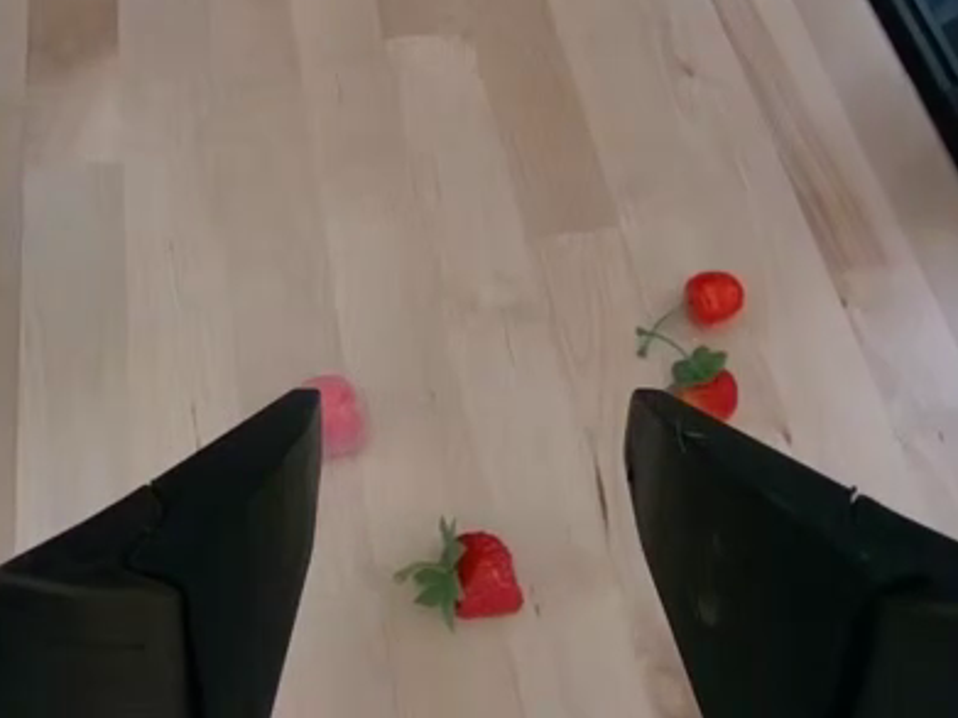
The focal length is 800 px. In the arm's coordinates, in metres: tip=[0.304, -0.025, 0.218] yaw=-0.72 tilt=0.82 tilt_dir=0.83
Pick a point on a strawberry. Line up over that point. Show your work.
Strawberry: pixel (479, 572)
Where the gripper would land: (419, 598)
Offset right in the image ~ 0.022 m
Offset up in the image ~ 0.007 m
Image right, in the arm's axes = (cos(yaw), sin(yaw)) = (cos(-0.72), sin(-0.72)) = (0.752, -0.659)
Image up, in the arm's axes = (-sin(yaw), cos(yaw)) = (0.659, 0.752)
Move = offset right * image right + offset up * image up = 0.022 * (0.752, -0.659) + 0.007 * (0.659, 0.752) = (0.021, -0.009) m
Goal = tip + move = (0.304, -0.025) + (0.021, -0.009) = (0.325, -0.034) m
Distance to move = sqrt(0.021**2 + (-0.009)**2) = 0.023 m
Lined up to begin with (within 0.02 m)? 0.023 >= 0.02, so no
